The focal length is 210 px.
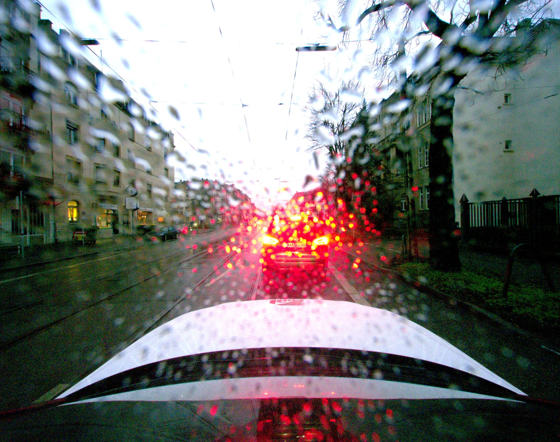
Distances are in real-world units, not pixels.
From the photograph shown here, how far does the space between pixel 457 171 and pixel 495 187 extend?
3.51 metres

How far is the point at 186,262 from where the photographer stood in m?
8.10

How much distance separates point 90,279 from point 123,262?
2799mm

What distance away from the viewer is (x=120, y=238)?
2152 cm

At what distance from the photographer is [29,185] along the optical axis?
48.9 ft

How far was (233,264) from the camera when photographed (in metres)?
7.47

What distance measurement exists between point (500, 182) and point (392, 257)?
1688 cm

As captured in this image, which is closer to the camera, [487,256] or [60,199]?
[487,256]

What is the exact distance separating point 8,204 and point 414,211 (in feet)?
76.8

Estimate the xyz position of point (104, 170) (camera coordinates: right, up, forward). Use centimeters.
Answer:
(-1807, 487, 2114)

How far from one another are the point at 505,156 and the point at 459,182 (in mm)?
4476

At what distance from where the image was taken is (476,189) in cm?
1718

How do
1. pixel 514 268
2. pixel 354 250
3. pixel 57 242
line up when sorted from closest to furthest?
pixel 514 268
pixel 354 250
pixel 57 242

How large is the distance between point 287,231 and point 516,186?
2289cm

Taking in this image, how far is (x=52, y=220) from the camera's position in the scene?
16697 millimetres

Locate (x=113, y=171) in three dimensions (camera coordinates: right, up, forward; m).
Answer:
(-17.95, 4.98, 22.12)

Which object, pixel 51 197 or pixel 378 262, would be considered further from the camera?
pixel 51 197

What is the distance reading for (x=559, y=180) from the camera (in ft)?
48.7

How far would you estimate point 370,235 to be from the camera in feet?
58.6

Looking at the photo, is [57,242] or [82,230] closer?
[82,230]

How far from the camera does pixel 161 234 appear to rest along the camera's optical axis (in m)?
20.8

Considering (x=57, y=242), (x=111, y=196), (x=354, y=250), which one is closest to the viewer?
(x=354, y=250)

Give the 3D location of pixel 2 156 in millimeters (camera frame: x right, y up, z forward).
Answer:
(-18298, 4047, 13605)
